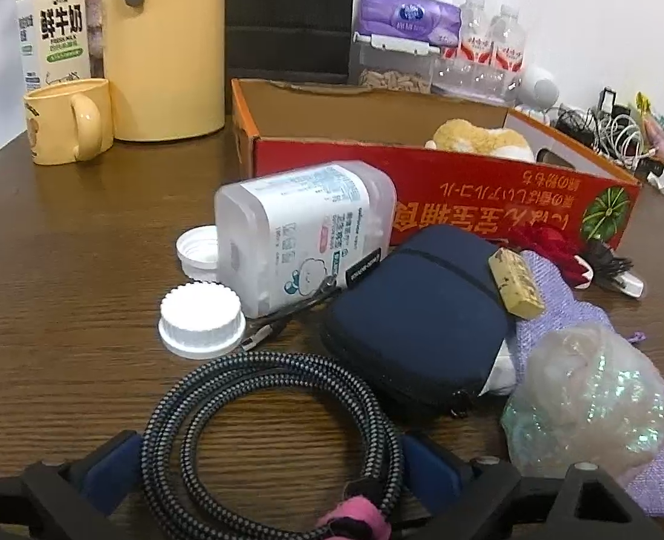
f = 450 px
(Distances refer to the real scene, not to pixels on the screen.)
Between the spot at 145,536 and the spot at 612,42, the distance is 1050 mm.
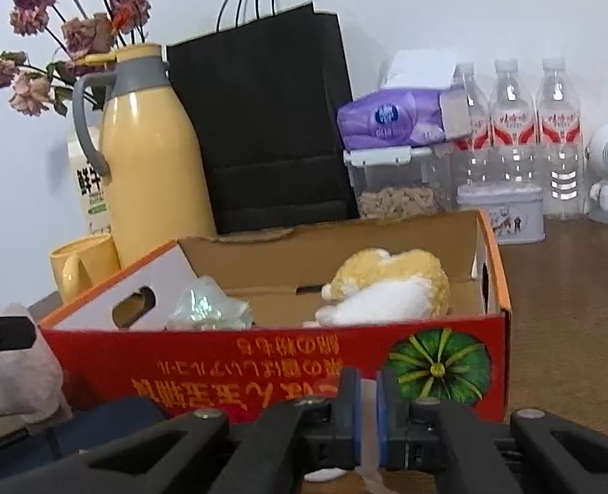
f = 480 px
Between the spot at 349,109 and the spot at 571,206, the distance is 330 mm.
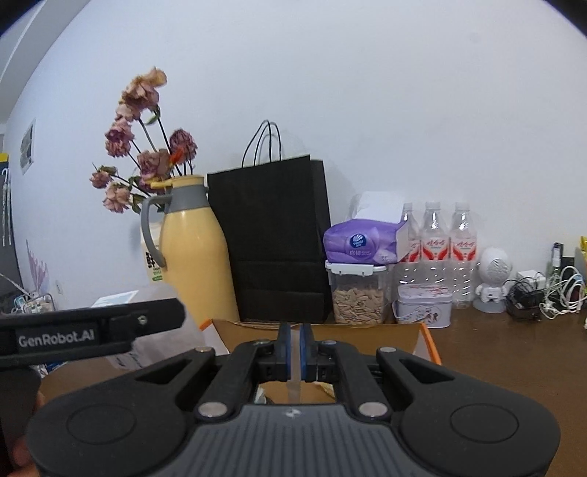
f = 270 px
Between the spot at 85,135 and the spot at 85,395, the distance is 1312 mm.
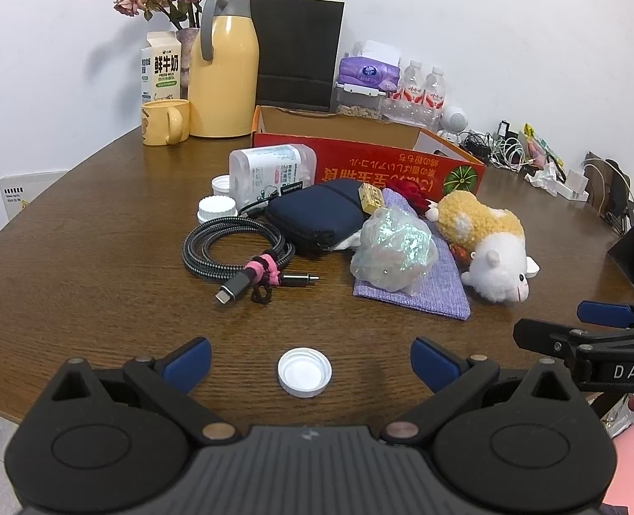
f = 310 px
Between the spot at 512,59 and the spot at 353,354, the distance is 1027 mm.
